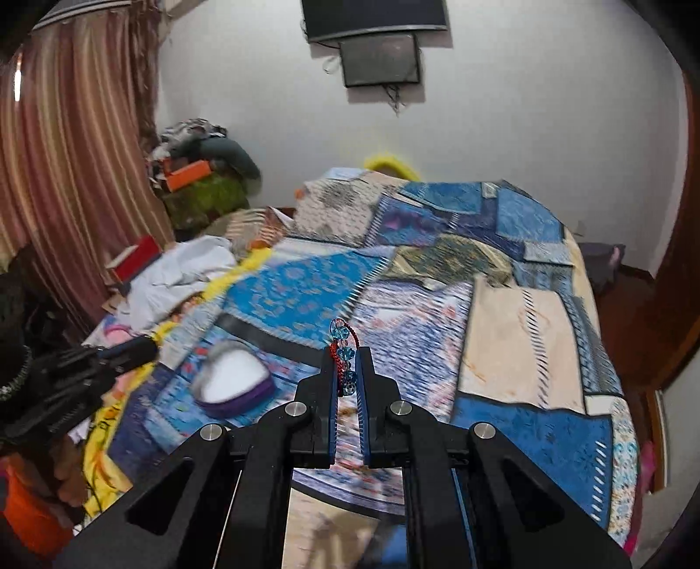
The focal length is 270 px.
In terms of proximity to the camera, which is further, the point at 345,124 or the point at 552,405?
the point at 345,124

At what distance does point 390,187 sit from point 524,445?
0.727 meters

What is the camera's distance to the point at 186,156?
131.7cm

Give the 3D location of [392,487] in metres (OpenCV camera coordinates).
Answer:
(0.039, 0.149, 0.162)

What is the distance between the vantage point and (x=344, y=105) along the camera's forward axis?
4.127 feet

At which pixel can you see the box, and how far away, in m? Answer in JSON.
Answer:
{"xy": [233, 381], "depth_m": 0.292}

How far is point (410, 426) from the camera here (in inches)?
2.74

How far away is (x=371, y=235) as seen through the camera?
2.206 ft

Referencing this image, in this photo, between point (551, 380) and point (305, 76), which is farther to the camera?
point (305, 76)

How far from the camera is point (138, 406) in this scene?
0.996 ft

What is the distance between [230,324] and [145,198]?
1705 mm

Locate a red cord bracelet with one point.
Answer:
[343,346]

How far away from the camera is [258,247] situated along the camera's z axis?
1.033m

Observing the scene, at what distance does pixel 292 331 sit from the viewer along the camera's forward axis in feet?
1.250

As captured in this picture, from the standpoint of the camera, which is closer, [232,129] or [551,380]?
[551,380]

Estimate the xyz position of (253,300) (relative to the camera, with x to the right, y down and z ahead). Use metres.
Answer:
(-0.140, 0.018, 0.419)

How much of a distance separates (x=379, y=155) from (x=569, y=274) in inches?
49.12

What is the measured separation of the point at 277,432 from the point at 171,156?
1.859 meters

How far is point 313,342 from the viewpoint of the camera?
360 mm

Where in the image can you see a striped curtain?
(65,175)
